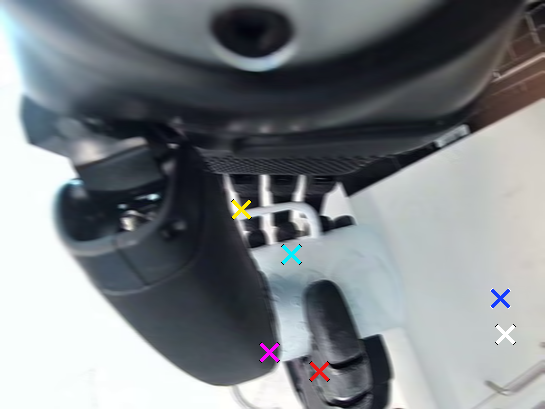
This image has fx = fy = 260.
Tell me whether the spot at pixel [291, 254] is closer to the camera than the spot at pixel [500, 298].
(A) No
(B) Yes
(B)
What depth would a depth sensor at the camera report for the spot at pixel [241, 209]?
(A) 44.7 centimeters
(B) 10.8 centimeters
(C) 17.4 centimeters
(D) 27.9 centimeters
(C)
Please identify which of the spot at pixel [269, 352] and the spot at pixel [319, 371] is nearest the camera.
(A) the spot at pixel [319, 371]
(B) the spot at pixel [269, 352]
(B)
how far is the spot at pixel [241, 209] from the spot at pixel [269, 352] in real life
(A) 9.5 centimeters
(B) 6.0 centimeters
(A)
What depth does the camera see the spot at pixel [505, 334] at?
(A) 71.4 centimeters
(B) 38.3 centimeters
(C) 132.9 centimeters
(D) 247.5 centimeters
(B)
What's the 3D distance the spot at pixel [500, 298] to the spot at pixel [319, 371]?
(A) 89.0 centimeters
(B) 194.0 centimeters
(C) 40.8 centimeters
(C)
